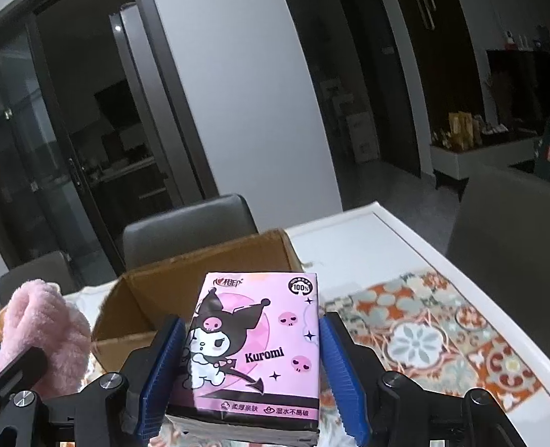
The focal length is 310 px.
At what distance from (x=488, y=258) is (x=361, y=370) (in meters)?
0.479

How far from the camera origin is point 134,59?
1.397m

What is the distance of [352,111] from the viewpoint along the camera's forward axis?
11.431 feet

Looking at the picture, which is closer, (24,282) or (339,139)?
(24,282)

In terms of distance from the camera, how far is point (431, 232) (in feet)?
6.128

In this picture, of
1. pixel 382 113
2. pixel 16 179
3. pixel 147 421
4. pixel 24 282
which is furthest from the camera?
pixel 382 113

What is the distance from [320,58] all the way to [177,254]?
3.475m

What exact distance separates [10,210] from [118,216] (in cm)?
184.0

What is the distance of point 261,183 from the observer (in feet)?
4.970

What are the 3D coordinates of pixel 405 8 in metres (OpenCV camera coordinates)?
(1.048, -1.674, 1.851)

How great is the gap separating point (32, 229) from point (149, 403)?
6.964 ft

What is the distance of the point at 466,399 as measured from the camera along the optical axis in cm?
6.5

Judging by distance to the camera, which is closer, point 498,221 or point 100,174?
point 498,221

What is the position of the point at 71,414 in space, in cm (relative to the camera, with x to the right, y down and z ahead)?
(-5.4, 5.1, 5.9)

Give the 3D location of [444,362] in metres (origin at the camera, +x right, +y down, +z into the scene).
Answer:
(0.201, 0.157, 0.299)

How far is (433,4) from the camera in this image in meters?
1.768

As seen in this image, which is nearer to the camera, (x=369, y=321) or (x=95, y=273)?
(x=369, y=321)

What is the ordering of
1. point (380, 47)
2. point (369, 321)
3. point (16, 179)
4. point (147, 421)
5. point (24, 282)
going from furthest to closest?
point (380, 47) > point (16, 179) > point (24, 282) > point (369, 321) > point (147, 421)

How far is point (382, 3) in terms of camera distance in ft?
6.928

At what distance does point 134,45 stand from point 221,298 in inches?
68.12

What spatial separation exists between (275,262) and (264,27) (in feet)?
4.176

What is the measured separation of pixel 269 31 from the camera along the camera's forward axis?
1.247m

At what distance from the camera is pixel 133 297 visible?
0.392m
